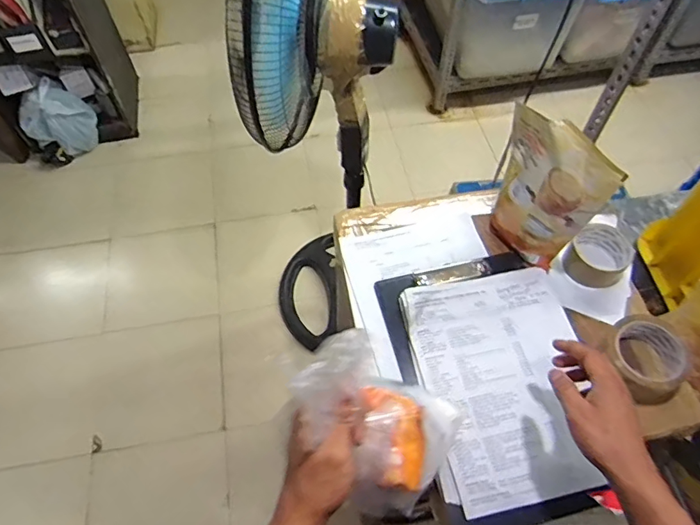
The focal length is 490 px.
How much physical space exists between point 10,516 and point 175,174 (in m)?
1.309

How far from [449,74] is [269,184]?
0.937 metres

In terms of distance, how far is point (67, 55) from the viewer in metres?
1.826

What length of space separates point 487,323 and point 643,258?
0.445m

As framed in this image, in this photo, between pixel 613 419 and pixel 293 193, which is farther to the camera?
pixel 293 193

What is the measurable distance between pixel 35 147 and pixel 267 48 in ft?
6.015

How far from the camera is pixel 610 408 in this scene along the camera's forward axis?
18.84 inches

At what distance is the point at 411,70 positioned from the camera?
2471 mm

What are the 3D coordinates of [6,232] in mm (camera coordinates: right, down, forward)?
(-1407, -125, 1980)

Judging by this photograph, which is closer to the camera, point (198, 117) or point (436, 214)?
point (436, 214)

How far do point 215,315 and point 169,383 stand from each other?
27.4cm

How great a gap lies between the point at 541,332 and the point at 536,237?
13.7 centimetres

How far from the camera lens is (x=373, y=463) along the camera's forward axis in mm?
429

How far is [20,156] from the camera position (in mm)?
2054

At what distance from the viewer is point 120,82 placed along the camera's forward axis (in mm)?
2176

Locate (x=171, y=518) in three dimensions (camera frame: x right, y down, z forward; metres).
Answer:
(-0.497, 0.714, 1.357)

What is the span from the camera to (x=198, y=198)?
2025mm

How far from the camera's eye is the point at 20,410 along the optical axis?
1.519m

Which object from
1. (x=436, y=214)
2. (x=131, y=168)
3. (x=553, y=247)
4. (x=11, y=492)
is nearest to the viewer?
(x=553, y=247)

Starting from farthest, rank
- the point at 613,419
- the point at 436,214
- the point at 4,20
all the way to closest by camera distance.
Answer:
the point at 4,20
the point at 436,214
the point at 613,419

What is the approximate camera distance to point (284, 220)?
187.1 cm

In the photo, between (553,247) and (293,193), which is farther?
(293,193)

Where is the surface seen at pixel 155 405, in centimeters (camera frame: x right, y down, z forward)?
(-62.5, 45.9, 156.1)
